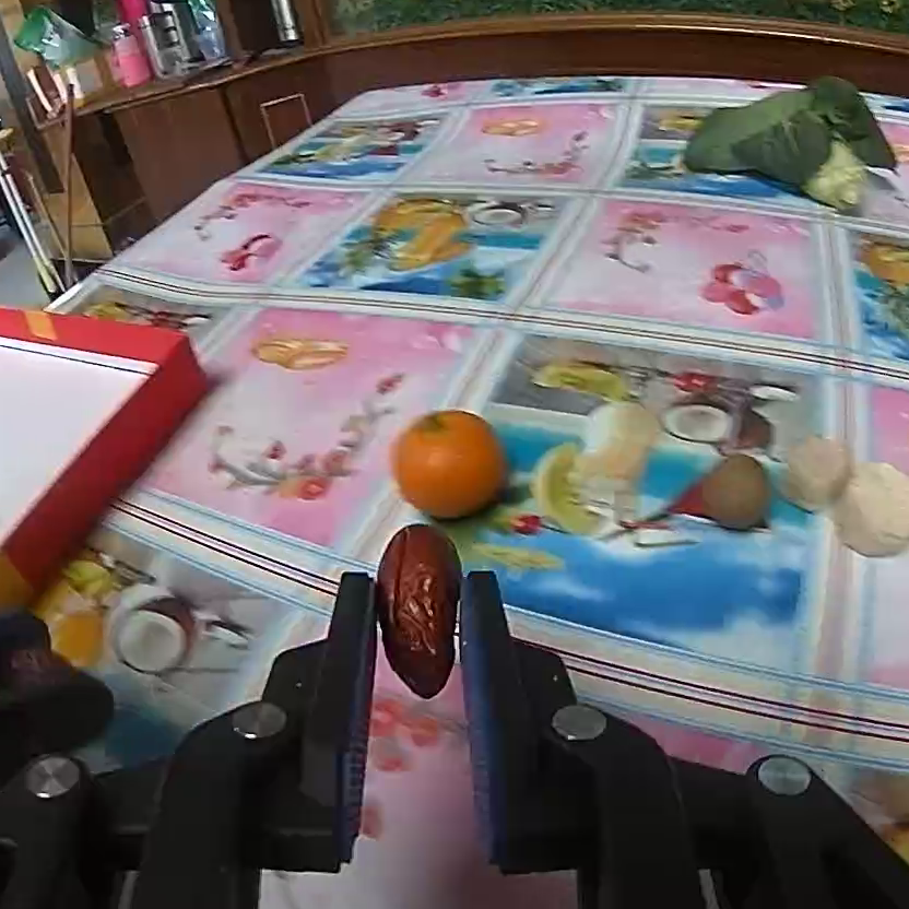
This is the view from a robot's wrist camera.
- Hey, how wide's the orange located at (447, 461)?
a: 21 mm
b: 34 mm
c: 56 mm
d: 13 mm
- b
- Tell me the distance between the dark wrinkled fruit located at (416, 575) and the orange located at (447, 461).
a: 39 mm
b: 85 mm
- b
